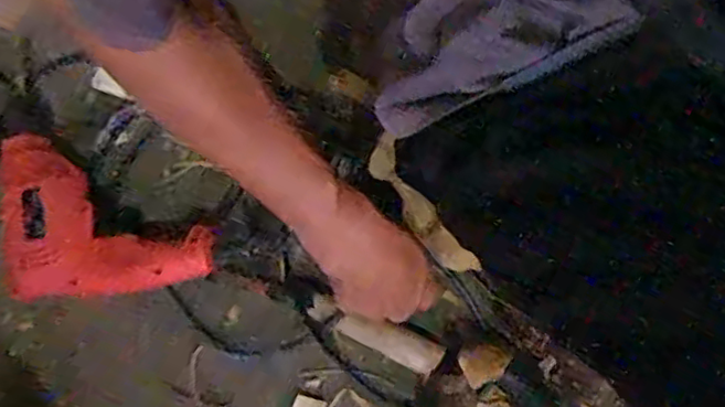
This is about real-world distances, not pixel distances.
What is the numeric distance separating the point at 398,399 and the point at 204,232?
0.223 metres

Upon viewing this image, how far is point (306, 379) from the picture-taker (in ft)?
2.089

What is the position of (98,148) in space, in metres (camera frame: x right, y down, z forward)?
(-0.240, -0.053, 0.712)

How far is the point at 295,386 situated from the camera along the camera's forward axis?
25.07 inches

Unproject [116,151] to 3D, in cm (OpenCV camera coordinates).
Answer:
(-22.7, -5.0, 71.9)

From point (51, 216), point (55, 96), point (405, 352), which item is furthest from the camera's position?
point (55, 96)

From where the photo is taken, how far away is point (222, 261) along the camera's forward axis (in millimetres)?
654

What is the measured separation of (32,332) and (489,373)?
1.246ft

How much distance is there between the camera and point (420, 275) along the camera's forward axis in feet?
1.671

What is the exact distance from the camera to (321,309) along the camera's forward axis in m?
0.639

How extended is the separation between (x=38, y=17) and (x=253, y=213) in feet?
1.007

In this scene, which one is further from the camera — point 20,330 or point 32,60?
point 32,60

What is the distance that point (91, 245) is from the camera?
25.79 inches

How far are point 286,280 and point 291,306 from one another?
0.024 meters

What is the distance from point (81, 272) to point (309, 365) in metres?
0.207

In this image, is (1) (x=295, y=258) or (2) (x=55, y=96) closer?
(1) (x=295, y=258)

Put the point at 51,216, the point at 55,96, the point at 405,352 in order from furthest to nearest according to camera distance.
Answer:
the point at 55,96 → the point at 51,216 → the point at 405,352

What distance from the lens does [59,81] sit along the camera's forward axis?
756 mm

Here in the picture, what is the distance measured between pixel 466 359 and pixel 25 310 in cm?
36.7

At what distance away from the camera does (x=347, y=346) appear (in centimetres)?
63.4

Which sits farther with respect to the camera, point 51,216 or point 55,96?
point 55,96

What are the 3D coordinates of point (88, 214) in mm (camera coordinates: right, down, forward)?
(-237, 9, 680)

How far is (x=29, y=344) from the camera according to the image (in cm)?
63.6
